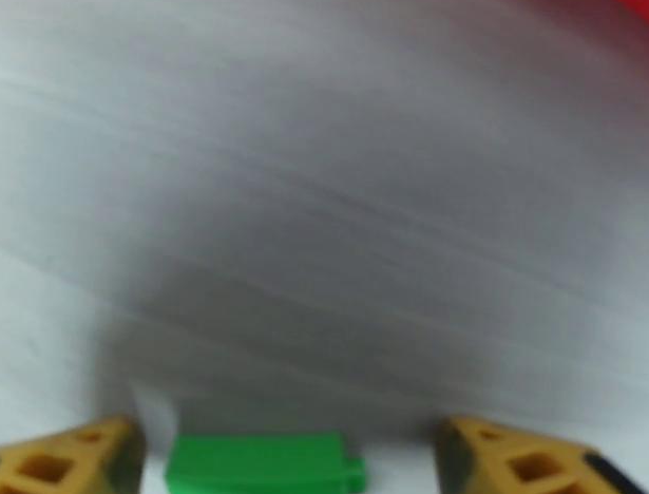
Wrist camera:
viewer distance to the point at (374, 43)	73 mm
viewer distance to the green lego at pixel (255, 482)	80 mm
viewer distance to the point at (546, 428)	100 mm
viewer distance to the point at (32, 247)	79 mm
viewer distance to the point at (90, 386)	89 mm
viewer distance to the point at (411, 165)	79 mm
